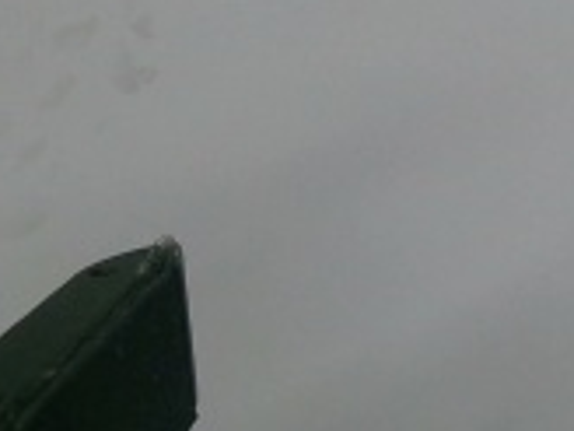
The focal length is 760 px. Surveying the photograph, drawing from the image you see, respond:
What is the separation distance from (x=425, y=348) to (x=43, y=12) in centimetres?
17.0

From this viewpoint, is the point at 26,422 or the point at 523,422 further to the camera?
the point at 523,422

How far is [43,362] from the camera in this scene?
0.242 feet

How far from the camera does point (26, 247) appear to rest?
208 mm

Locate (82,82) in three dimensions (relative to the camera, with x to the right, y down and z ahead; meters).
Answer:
(-0.059, -0.039, 0.242)

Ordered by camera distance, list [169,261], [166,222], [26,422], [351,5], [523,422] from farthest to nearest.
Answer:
1. [351,5]
2. [166,222]
3. [523,422]
4. [169,261]
5. [26,422]

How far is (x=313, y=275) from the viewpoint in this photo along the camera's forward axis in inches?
7.48

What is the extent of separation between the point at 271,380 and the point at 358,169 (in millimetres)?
63

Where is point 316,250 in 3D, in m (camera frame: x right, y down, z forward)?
(0.008, 0.009, 0.194)

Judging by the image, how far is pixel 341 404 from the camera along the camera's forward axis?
0.554 ft

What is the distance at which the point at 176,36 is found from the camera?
24.8cm

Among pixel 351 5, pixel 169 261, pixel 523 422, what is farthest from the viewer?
pixel 351 5

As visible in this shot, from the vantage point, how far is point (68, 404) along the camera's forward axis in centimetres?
7.4

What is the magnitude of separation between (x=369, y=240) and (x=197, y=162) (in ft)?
0.179

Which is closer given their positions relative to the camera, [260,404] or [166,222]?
[260,404]

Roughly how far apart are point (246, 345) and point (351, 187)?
5.1 centimetres

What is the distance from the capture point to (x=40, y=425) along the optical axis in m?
0.070

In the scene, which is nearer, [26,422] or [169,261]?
[26,422]

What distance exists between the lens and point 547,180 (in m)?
0.195

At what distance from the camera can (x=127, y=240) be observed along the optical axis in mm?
205

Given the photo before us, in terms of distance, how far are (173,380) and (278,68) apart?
154 millimetres

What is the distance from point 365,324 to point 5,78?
5.45 inches

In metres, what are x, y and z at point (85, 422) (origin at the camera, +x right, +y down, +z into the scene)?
(-0.019, 0.020, 0.076)
